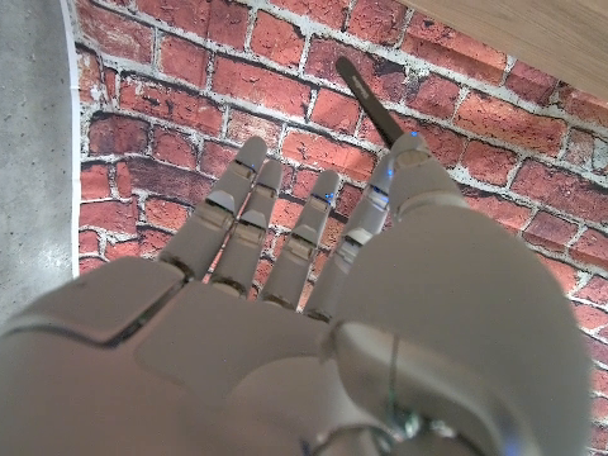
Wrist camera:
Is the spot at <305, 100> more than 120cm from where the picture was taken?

nope

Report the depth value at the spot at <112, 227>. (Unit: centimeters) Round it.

49cm

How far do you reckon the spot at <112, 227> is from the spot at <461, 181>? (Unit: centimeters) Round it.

63cm

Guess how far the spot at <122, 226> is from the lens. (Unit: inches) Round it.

19in

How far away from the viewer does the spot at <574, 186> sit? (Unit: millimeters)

519mm

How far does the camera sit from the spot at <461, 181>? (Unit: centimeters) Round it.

53cm

